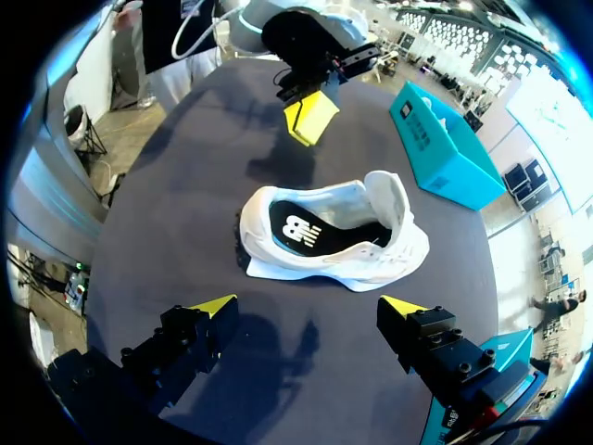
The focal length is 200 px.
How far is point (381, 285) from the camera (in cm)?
27.6
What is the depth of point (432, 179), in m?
0.378
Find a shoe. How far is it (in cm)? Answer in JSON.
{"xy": [350, 232], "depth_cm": 24.6}
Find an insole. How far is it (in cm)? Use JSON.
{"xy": [301, 232], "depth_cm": 21.4}
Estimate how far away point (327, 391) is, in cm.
20.1
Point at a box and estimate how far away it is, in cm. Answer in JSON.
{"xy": [454, 167], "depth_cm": 32.6}
